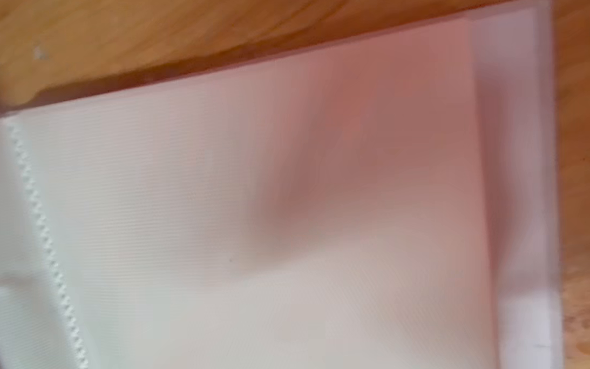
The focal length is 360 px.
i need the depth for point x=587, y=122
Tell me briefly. Looking through the camera, point x=587, y=122 is about 99 millimeters away.
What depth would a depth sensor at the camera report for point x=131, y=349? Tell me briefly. Point x=131, y=349 lies at roughly 170 millimeters from the camera.
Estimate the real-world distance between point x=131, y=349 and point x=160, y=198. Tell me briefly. The vector from point x=131, y=349 to point x=160, y=198 has a length of 68 millimeters.
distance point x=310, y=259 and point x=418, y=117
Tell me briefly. distance from point x=310, y=259 to point x=418, y=117 is roughly 63 millimeters
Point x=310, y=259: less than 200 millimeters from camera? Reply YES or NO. YES.
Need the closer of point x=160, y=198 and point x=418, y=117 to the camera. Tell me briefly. Between point x=160, y=198 and point x=418, y=117, the lens is nearest to point x=418, y=117.
